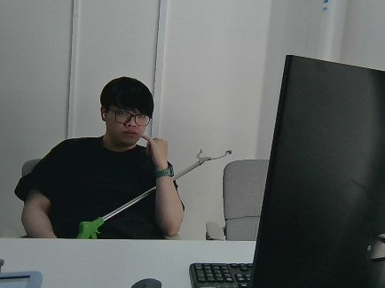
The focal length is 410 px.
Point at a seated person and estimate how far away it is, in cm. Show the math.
Position in the image: (115, 177)
Edges: (15, 192), (167, 152)
Span in the image = √((167 − 15)² + (192 − 152)²) = 157 px
Actual span ≈ 56.1 cm
Distance = focal length × actual span ÷ span in the image = 410 × 56.1 ÷ 157 = 146.5 cm
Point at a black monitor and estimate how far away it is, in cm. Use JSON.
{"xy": [374, 187], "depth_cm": 55.0}
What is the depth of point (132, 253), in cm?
97.3
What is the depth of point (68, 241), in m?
1.000
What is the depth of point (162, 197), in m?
1.469
